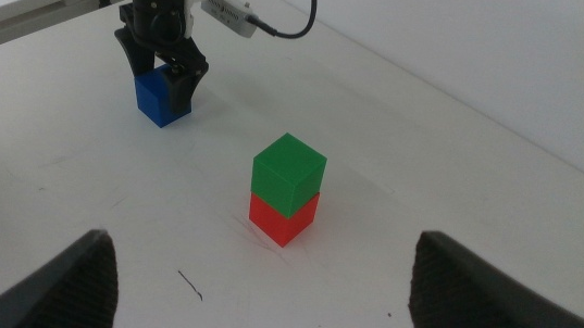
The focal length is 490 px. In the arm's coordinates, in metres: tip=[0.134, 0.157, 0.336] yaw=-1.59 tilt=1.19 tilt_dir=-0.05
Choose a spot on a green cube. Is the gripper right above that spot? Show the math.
Green cube: pixel (289, 167)
Where the gripper would land: below the image
Gap right in the image ≈ 0.052 m
Gap up in the image ≈ 0.250 m
Image right, in the arm's axes = (cos(yaw), sin(yaw)) = (cos(-1.59), sin(-1.59)) = (-0.019, -1.000)
Image up, in the arm's axes = (-sin(yaw), cos(yaw)) = (1.000, -0.019)
Move = gap right × image right + gap up × image up = 0.052 × (-0.019, -1.000) + 0.250 × (1.000, -0.019) = (0.249, -0.057) m
Goal = tip + move = (0.134, 0.157) + (0.249, -0.057) = (0.383, 0.100) m
Distance to move = √(0.249² + (-0.057)²) = 0.255 m
Lined up (within 0.02 m)? 0.255 ≥ 0.02, so no
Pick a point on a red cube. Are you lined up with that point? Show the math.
Red cube: pixel (281, 221)
Where the gripper would land: below the image
Gap right in the image ≈ 0.051 m
Gap up in the image ≈ 0.238 m
Image right, in the arm's axes = (cos(yaw), sin(yaw)) = (cos(-1.59), sin(-1.59)) = (-0.019, -1.000)
Image up, in the arm's axes = (-sin(yaw), cos(yaw)) = (1.000, -0.019)
Move = gap right × image right + gap up × image up = 0.051 × (-0.019, -1.000) + 0.238 × (1.000, -0.019) = (0.237, -0.056) m
Goal = tip + move = (0.134, 0.157) + (0.237, -0.056) = (0.371, 0.101) m
Distance to move = √(0.237² + (-0.056)²) = 0.244 m
Lined up (within 0.02 m)? 0.244 ≥ 0.02, so no
